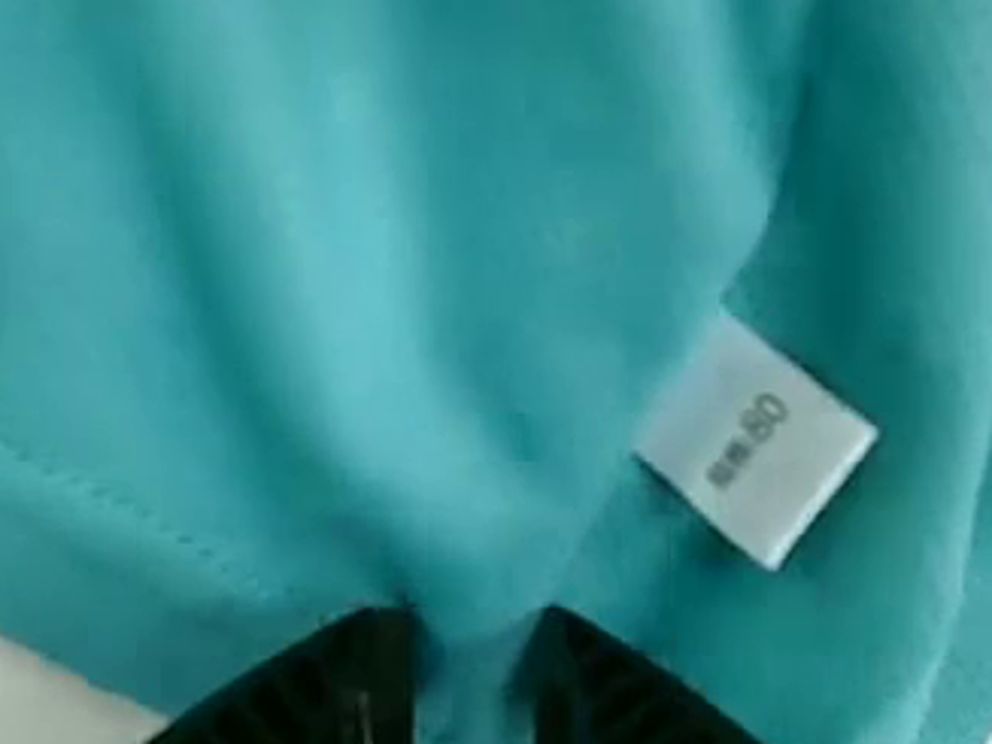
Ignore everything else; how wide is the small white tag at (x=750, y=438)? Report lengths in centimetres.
1.8 centimeters
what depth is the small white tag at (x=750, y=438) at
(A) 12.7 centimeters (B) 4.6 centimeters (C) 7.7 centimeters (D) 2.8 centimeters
A
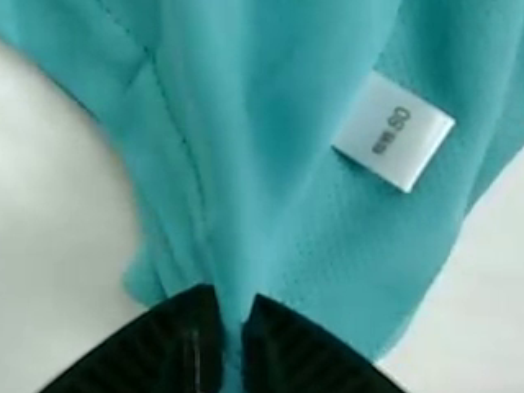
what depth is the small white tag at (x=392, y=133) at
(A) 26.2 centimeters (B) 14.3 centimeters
B
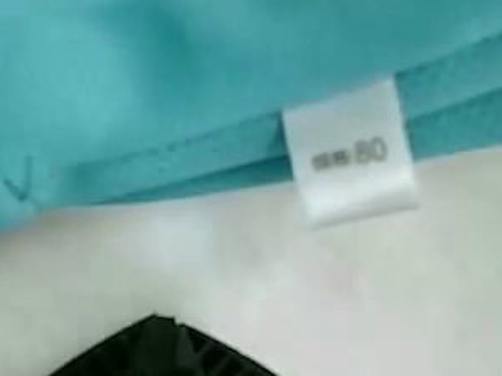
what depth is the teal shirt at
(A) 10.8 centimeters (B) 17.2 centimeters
A
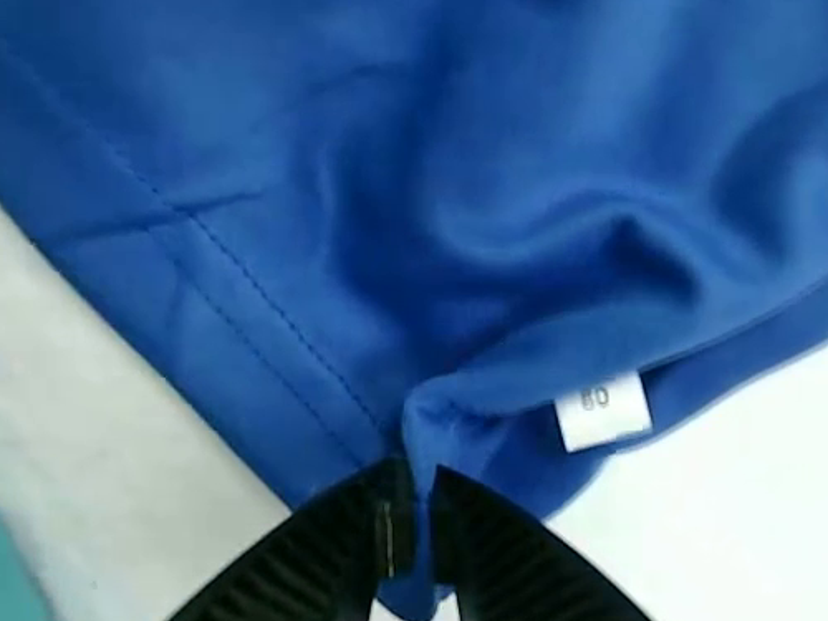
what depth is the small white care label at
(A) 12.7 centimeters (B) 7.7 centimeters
A
